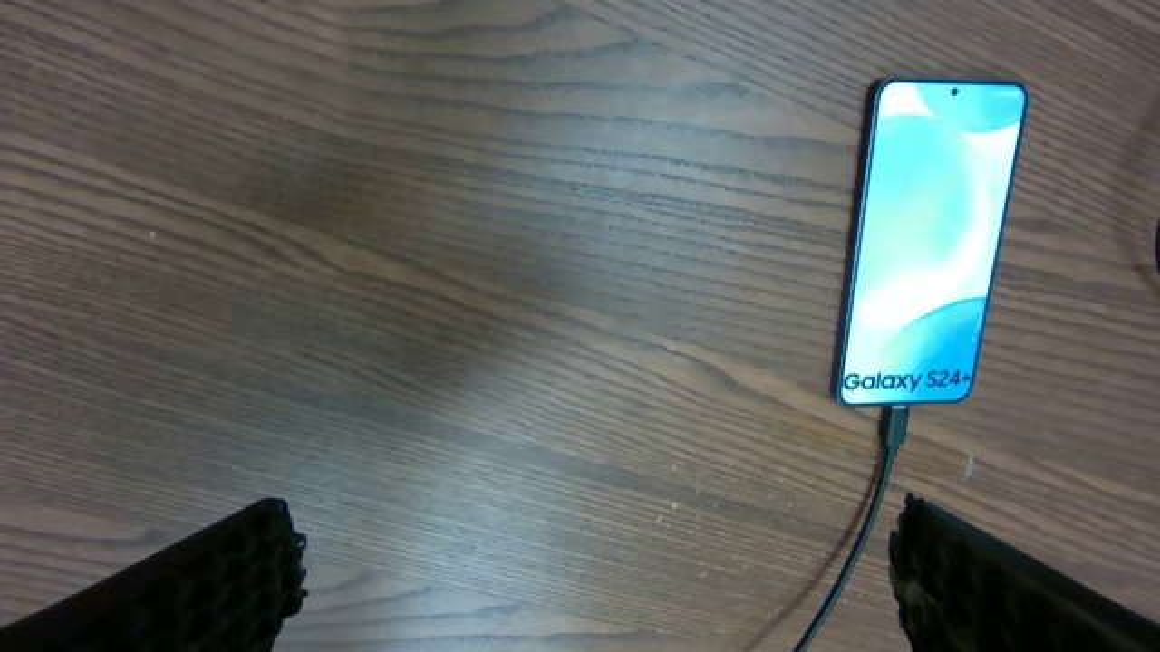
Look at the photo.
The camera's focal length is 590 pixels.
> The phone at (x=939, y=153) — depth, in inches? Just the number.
10.7
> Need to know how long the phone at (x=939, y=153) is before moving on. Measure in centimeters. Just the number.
15.7
